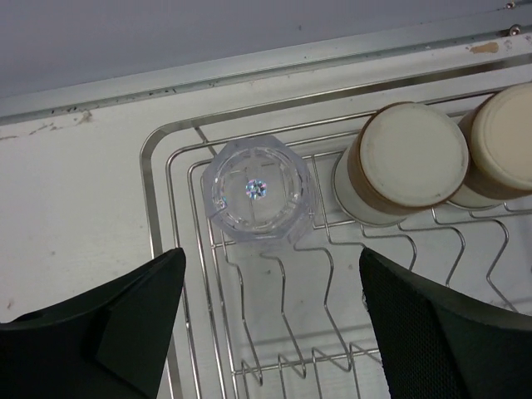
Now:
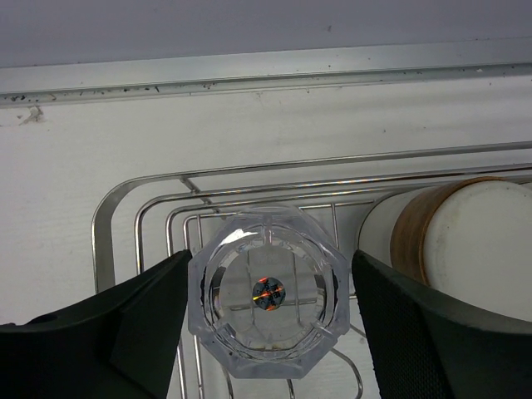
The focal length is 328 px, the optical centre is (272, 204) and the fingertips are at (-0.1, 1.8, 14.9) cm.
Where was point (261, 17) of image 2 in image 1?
[246, 25]
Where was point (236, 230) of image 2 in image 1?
[232, 148]
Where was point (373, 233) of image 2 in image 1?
[341, 170]
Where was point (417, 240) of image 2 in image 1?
[357, 151]
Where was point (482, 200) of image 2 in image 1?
[397, 116]
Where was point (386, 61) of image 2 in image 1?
[350, 48]
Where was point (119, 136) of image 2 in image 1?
[147, 126]
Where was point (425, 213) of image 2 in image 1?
[362, 131]
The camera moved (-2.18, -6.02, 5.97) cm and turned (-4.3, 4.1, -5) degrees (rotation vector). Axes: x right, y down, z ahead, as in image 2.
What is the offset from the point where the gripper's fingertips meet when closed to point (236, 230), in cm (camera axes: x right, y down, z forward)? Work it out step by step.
In image 1: (232, 148)
Lens distortion: small
Without the rotation = (232, 148) rotated by (4.3, -4.1, 5) degrees = (213, 117)
Parallax in y = 117 - 230 = -113 px
Pixels from centre = 117 - 204 = -87 px
Depth = (focal length × move down - pixels from centre × move ahead) / parallax = (328 × (-6.02) - (-87) × 5.97) / (-113) = (-1974.56 - (-519.39)) / (-113) = -1455.17 / (-113) = 12.9 cm
Right of the camera = (x - centre x) × depth / focal length = (236 - 272) × 12.9 / 328 = -1.4 cm
Down from the camera = (y - centre y) × depth / focal length = (230 - 204) × 12.9 / 328 = 1.0 cm
Offset = (right, down, depth) - fingertips = (-1.4, 1.0, 12.9) - (-0.1, 1.8, 14.9) = (-1.3, -0.8, -2.0) cm
Would closing now pinch that exact spot? no
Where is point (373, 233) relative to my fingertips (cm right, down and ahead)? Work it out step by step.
In image 1: (341, 170)
Lens distortion: small
Without the rotation = (341, 170) rotated by (4.3, -4.1, 5) degrees = (321, 151)
Parallax in y = 151 - 233 = -82 px
Pixels from centre = 151 - 204 = -53 px
Depth = (focal length × move down - pixels from centre × move ahead) / parallax = (328 × (-6.02) - (-53) × 5.97) / (-82) = (-1974.56 - (-316.41)) / (-82) = -1658.15 / (-82) = 20.2 cm
Right of the camera = (x - centre x) × depth / focal length = (373 - 272) × 20.2 / 328 = 6.2 cm
Down from the camera = (y - centre y) × depth / focal length = (233 - 204) × 20.2 / 328 = 1.8 cm
Offset = (right, down, depth) - fingertips = (6.2, 1.8, 20.2) - (-0.1, 1.8, 14.9) = (6.3, 0.0, 5.3) cm
Would closing now pinch that exact spot? no
